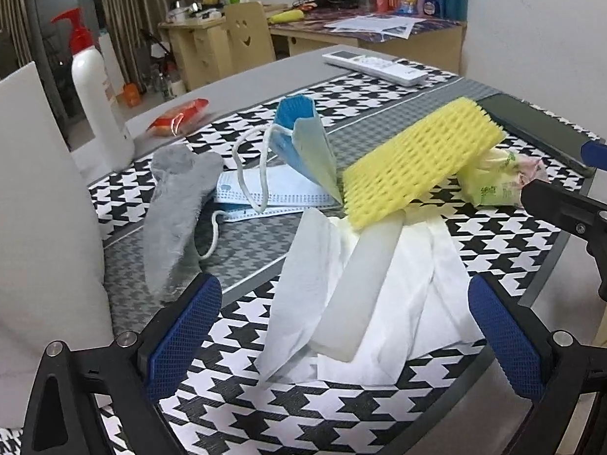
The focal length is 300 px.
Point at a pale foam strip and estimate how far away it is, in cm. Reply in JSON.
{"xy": [366, 287], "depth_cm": 16.2}
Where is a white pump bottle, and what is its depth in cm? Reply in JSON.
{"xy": [95, 95], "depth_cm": 22.5}
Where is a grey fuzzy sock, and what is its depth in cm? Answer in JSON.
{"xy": [175, 208], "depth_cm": 19.9}
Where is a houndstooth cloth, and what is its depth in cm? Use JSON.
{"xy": [292, 435], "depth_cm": 10.5}
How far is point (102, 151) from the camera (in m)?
0.259
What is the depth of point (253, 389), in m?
0.123
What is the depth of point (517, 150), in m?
0.273
